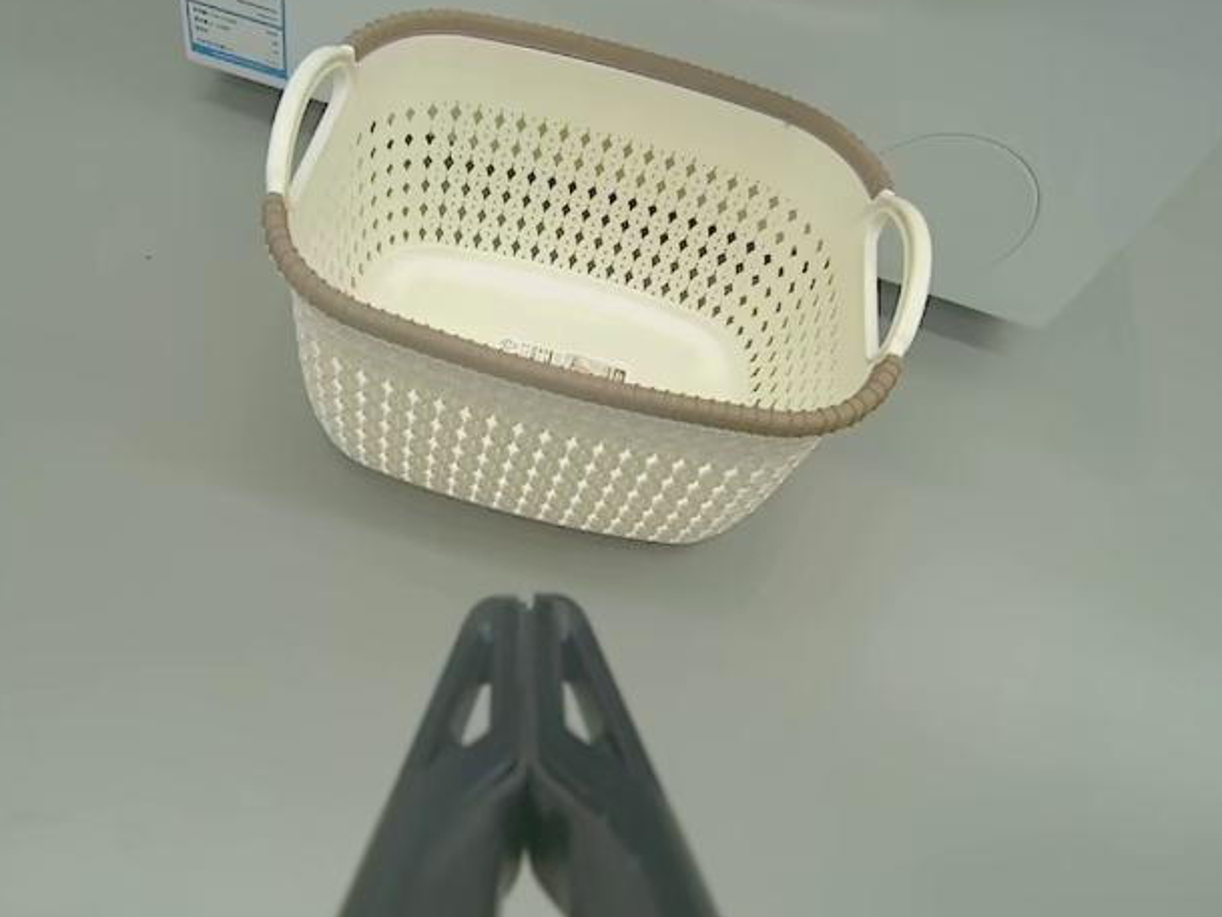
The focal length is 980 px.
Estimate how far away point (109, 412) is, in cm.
50.7
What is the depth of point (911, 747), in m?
0.48
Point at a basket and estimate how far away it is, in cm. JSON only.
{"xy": [574, 223], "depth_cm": 57.3}
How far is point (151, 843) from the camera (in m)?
0.40
